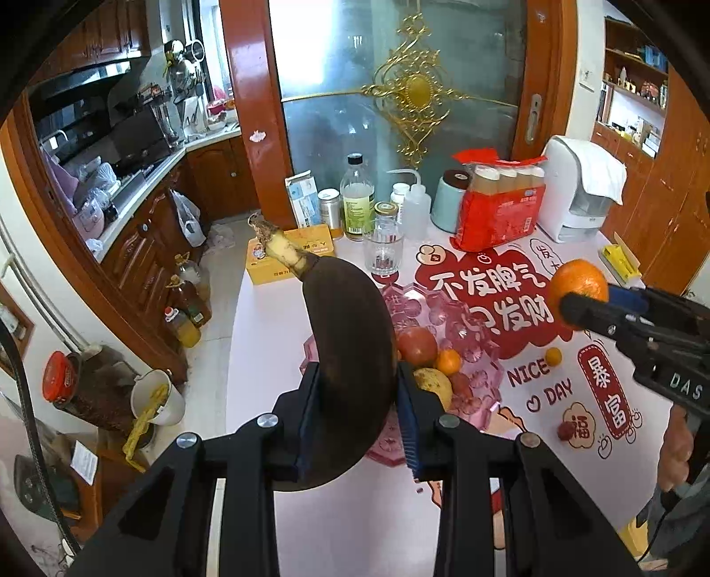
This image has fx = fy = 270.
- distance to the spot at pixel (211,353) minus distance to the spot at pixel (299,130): 0.787 metres.
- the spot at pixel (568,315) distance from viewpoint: 0.122 metres.
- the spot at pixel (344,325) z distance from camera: 0.104 metres.
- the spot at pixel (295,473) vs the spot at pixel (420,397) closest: The spot at pixel (295,473).
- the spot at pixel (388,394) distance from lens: 0.103 metres.
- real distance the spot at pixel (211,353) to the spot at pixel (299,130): 1.204 metres.
